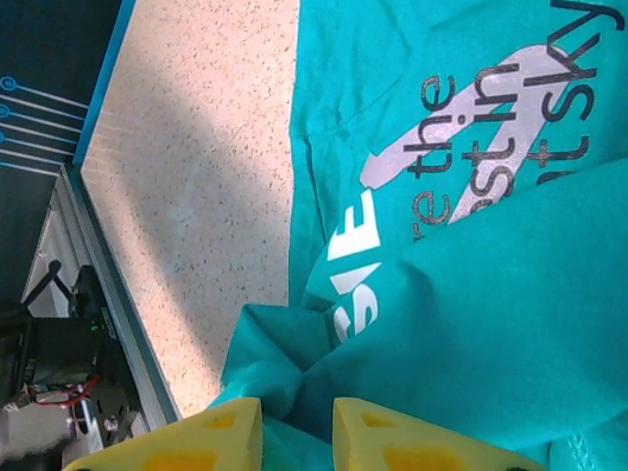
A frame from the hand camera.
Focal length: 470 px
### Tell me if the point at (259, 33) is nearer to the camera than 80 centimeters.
yes

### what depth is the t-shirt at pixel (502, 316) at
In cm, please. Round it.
I'd estimate 13 centimeters.

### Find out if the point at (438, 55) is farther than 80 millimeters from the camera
yes

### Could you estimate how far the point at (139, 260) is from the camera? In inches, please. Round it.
Looks like 16 inches.

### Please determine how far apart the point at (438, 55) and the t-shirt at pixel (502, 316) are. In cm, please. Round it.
The distance is about 9 centimeters.

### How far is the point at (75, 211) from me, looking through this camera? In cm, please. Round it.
Around 56 centimeters.

